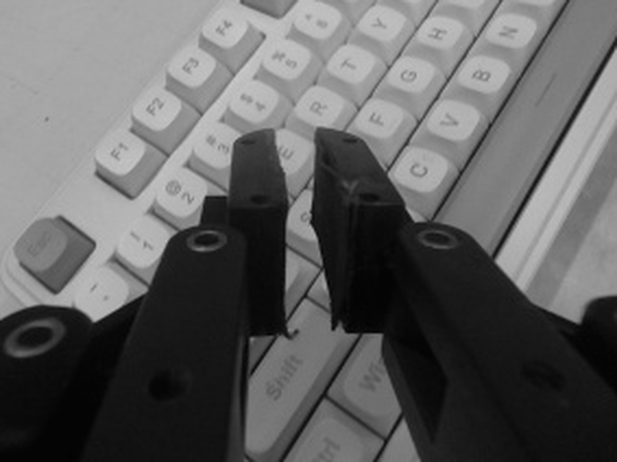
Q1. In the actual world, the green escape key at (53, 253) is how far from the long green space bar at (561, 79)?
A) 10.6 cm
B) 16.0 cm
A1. B

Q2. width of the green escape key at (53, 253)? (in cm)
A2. 1.9 cm.

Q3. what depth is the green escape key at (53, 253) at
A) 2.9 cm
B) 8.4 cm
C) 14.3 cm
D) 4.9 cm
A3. C

